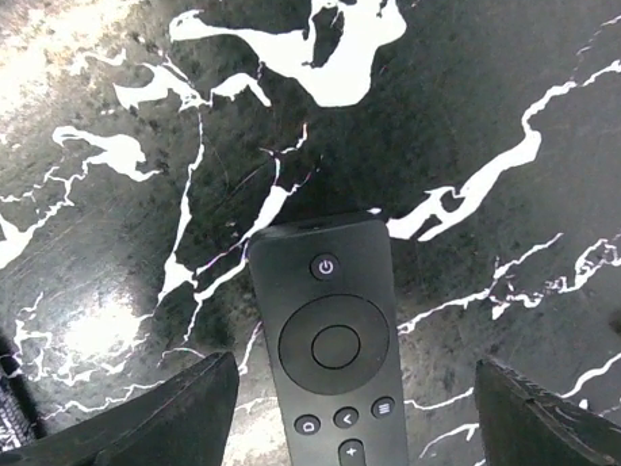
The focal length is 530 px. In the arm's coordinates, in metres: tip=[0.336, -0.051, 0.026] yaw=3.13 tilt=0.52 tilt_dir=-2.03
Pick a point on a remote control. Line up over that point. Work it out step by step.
Remote control: at (322, 272)
Spot straight below the gripper: (349, 360)
Gap right in the picture ≈ -0.007 m
Gap up in the picture ≈ 0.028 m
Picture right, in the arm's axes = (cos(yaw), sin(yaw)) = (cos(3.13), sin(3.13)) = (-1.000, 0.012)
Picture up, in the arm's axes = (-sin(yaw), cos(yaw)) = (-0.012, -1.000)
Move = gap right × picture right + gap up × picture up = -0.007 × (-1.000, 0.012) + 0.028 × (-0.012, -1.000) = (0.007, -0.028) m
New position = tip + move = (0.336, -0.051) + (0.007, -0.028) = (0.343, -0.079) m
Distance to move = √(0.007² + (-0.028)²) = 0.029 m
Lined up already (within 0.02 m)? 0.029 ≥ 0.02, so no
